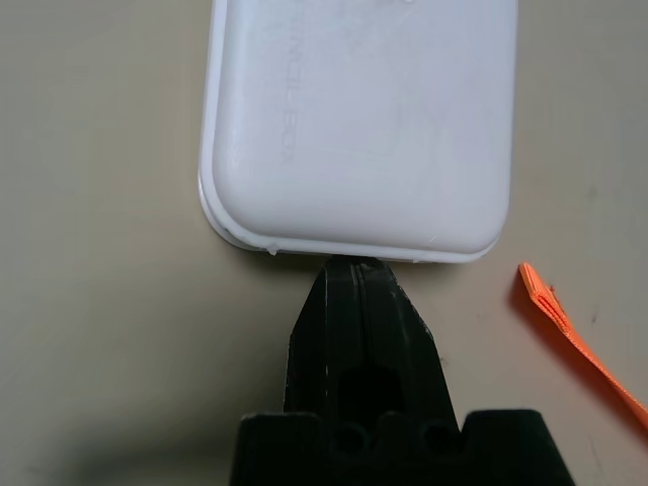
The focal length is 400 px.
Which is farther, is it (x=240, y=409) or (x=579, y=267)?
(x=579, y=267)

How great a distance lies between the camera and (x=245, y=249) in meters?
0.112

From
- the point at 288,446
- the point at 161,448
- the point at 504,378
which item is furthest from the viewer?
the point at 504,378

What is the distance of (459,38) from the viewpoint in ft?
0.379

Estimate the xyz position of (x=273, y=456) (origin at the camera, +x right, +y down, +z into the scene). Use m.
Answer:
(-0.006, 0.030, 0.056)

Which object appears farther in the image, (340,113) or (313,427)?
(340,113)

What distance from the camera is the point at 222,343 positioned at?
0.105 metres

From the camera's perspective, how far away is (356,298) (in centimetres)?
9.5

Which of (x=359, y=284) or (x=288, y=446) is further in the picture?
(x=359, y=284)

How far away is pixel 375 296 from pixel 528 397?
0.314 feet

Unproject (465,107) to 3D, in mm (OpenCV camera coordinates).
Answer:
(42, -39, 114)

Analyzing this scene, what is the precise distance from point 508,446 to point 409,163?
71mm

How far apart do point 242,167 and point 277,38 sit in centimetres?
3.4

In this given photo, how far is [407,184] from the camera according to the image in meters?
0.107

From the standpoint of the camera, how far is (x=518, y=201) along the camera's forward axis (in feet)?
0.531

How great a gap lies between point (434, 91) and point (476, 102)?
1.4cm

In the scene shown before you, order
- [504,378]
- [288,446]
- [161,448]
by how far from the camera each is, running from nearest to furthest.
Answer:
[288,446], [161,448], [504,378]

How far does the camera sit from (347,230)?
10.3 cm

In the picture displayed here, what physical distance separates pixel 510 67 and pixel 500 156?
3.0 centimetres

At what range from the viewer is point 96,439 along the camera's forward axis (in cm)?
9.1

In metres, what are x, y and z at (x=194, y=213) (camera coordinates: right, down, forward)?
(-0.033, -0.008, 0.108)

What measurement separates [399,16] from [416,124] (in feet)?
0.100

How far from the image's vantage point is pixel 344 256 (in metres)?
0.112
